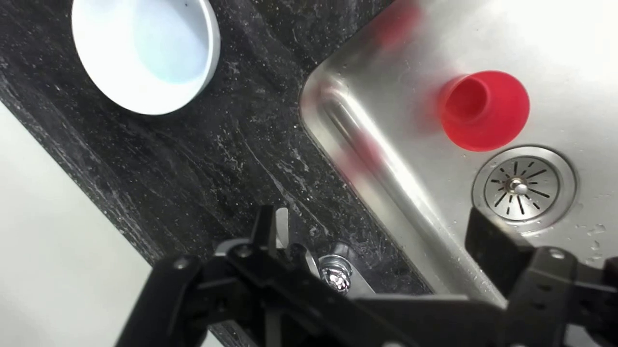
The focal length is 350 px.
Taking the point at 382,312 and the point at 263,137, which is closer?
the point at 382,312

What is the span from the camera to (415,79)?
1.356ft

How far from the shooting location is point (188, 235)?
0.303 metres

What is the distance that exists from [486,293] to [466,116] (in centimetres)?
23.0

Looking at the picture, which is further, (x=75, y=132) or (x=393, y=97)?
(x=393, y=97)

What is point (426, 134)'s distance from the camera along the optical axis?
0.431 metres

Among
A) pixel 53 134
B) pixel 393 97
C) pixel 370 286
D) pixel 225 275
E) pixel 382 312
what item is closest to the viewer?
pixel 382 312

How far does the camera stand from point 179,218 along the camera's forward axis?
1.004ft

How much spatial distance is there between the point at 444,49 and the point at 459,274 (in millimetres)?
283

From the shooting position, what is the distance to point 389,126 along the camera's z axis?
42.8 cm

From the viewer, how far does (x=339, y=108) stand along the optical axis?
1.356 feet

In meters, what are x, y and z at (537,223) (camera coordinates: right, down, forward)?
(0.293, 0.063, 0.455)

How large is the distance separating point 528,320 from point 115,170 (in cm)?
28.7

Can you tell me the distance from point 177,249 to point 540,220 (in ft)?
1.428

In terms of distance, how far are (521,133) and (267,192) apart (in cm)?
30.9

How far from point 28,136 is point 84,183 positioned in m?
0.050

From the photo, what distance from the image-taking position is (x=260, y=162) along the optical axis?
0.335 metres

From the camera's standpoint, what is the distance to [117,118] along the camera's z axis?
315 mm

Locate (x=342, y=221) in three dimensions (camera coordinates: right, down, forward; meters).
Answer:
(0.032, 0.045, 0.336)

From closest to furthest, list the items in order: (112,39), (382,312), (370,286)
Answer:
1. (382,312)
2. (112,39)
3. (370,286)

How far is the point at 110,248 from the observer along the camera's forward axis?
25.9 centimetres

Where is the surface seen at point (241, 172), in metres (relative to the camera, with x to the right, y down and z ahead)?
(-0.065, -0.002, 0.343)

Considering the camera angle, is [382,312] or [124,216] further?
[124,216]
